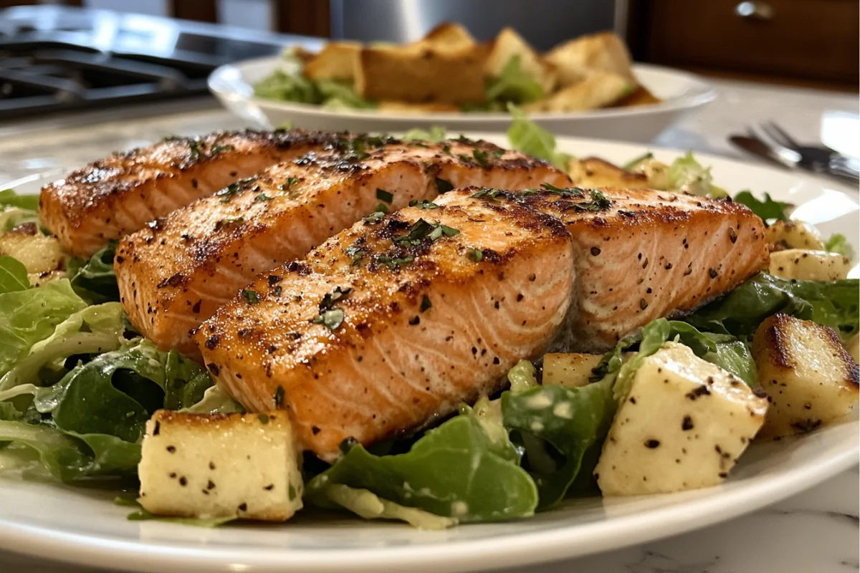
the shredded lettuce at pixel <441, 475> z distance from camera - 26.1 cm.
the white ceramic plate at pixel <556, 123> z distance from camera - 54.4 cm.
the seared salmon fillet at pixel <466, 302> z distance from camera - 28.1 cm.
the golden crouton at pixel <220, 466> z distance from camera - 25.5 cm.
the toasted bread cube at pixel <679, 427> z distance from camera - 26.1 cm.
the spot at pixel <129, 183> z distance from camera - 36.5 cm.
depth reading for the spot at pixel <468, 229> - 29.8 cm.
the spot at pixel <363, 425> distance to camera - 27.1 cm.
